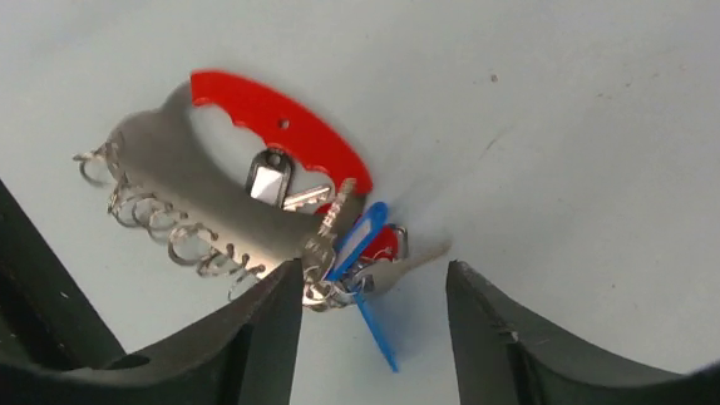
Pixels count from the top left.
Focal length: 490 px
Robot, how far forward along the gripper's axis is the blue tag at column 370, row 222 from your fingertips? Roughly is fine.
8 centimetres more.
